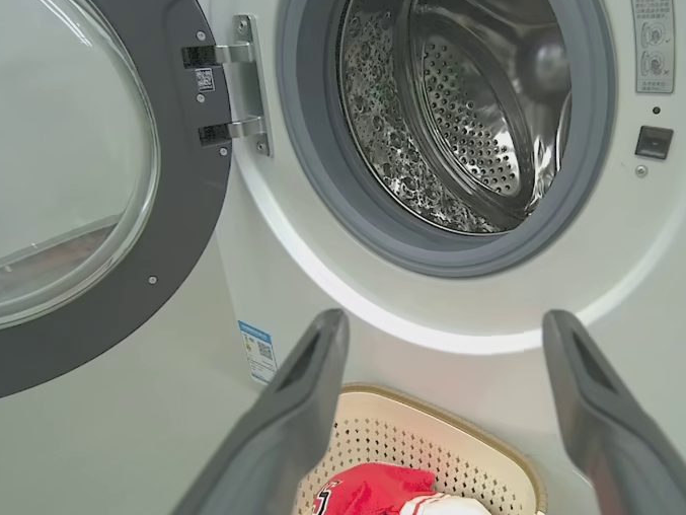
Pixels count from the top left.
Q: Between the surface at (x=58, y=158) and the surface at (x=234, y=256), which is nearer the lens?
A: surface at (x=58, y=158)
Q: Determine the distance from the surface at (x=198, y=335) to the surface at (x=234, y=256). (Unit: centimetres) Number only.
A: 36.6
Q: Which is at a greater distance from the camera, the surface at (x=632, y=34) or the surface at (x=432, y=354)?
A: surface at (x=432, y=354)
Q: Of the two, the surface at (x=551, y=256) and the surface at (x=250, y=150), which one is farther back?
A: surface at (x=250, y=150)
